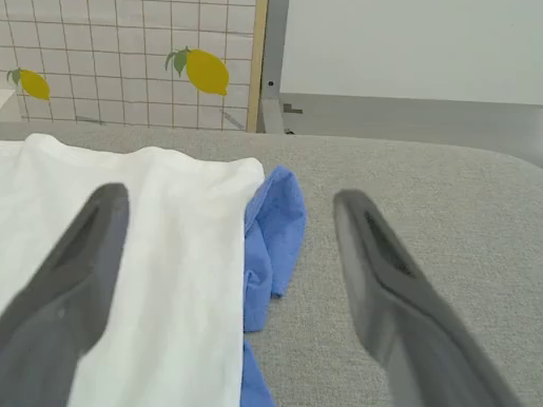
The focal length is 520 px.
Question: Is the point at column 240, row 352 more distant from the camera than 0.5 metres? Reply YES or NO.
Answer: NO

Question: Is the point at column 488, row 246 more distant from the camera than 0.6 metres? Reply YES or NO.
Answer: NO

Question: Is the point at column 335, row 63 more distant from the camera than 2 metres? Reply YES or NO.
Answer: NO

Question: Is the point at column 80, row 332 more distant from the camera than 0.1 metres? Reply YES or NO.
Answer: NO

